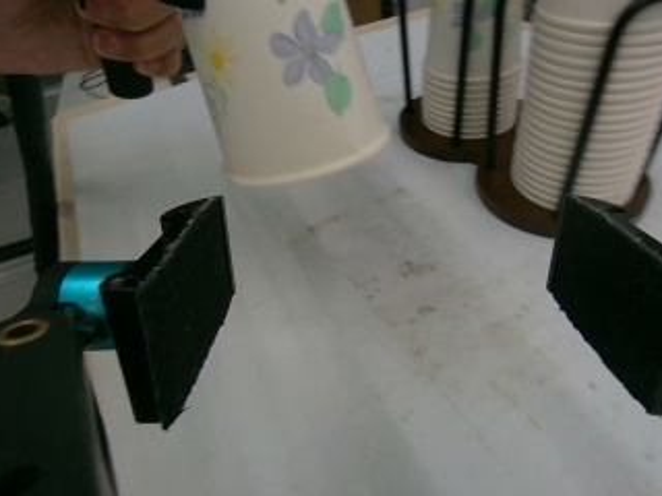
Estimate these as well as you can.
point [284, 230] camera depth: 30 centimeters.
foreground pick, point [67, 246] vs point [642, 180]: Point [642, 180].
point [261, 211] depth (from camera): 32 centimeters.
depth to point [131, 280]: 7 centimeters.
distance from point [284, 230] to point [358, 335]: 10 centimeters.
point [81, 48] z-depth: 24 centimeters.
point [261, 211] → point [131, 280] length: 24 centimeters.
